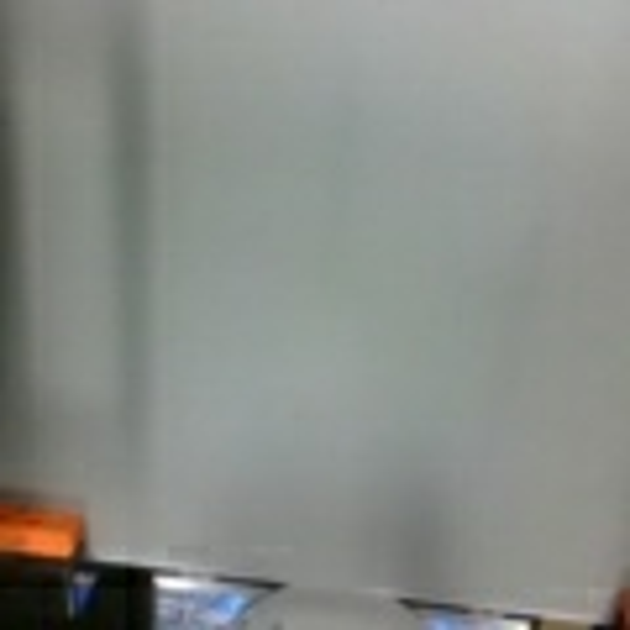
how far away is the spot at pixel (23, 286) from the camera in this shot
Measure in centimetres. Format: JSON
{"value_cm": 34.3}
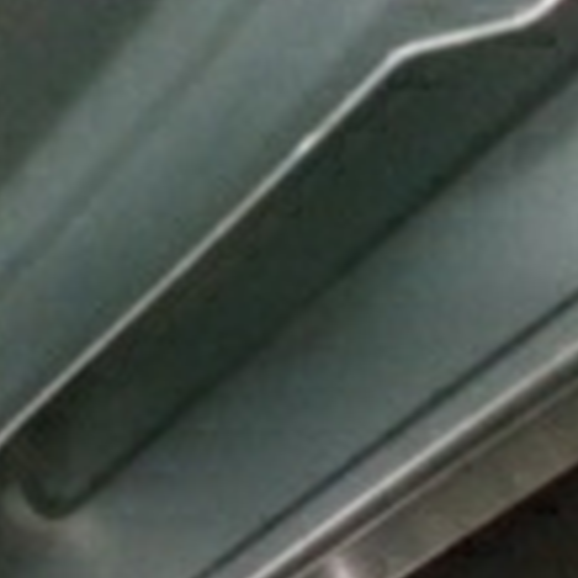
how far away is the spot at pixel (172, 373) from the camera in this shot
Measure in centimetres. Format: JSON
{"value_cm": 18.9}
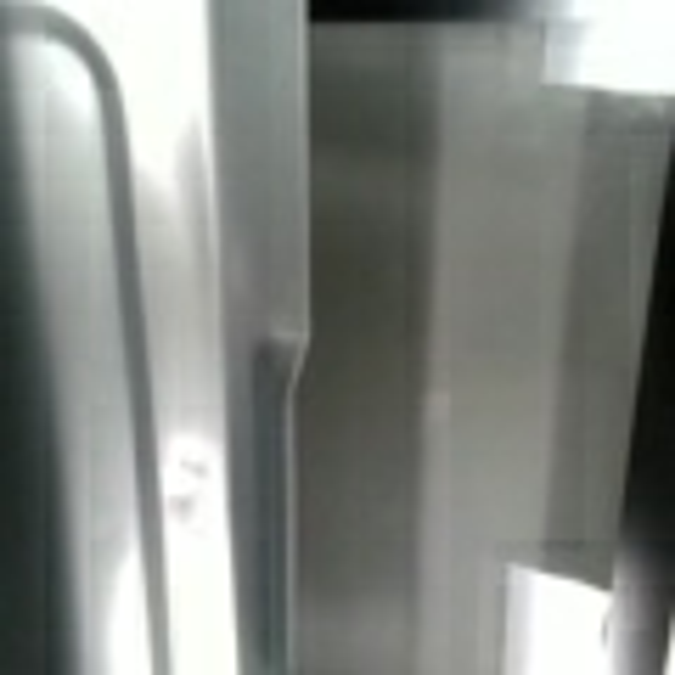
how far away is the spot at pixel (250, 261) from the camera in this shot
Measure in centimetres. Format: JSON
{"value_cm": 19.9}
